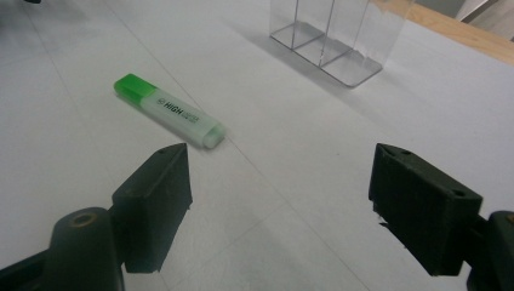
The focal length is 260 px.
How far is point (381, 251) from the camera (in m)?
0.169
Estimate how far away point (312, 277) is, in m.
0.159
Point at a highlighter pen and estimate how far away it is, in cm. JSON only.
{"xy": [181, 118], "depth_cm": 21.6}
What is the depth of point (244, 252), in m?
0.167
